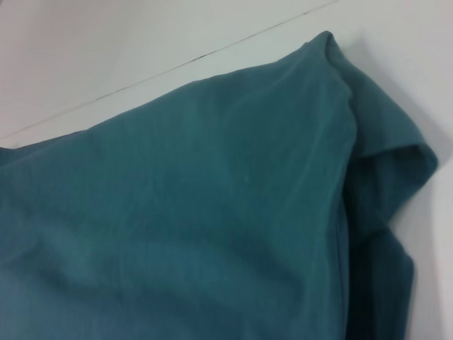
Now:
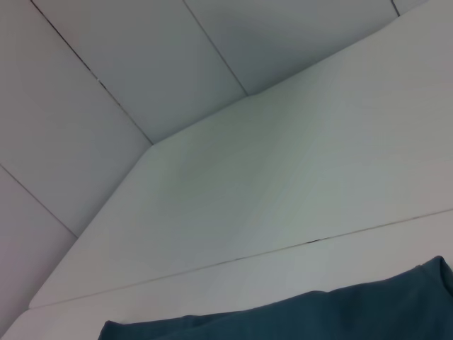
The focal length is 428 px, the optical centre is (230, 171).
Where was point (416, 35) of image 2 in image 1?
out of view
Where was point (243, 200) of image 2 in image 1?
[121, 27]
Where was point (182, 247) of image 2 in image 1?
[56, 89]
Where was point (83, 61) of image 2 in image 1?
out of view
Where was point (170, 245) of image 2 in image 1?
[43, 89]
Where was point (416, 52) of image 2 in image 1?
out of view
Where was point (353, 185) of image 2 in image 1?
out of view
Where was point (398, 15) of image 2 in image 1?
out of view
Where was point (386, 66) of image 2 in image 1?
out of view
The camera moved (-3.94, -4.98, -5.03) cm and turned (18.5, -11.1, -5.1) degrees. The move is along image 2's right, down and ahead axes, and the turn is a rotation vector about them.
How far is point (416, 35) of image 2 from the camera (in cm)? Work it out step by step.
Match in image 1: out of view, so can't triangulate
Depth ≈ 77.4 cm
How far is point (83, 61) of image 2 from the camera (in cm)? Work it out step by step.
Match in image 1: out of view, so can't triangulate
Depth ≈ 122.5 cm
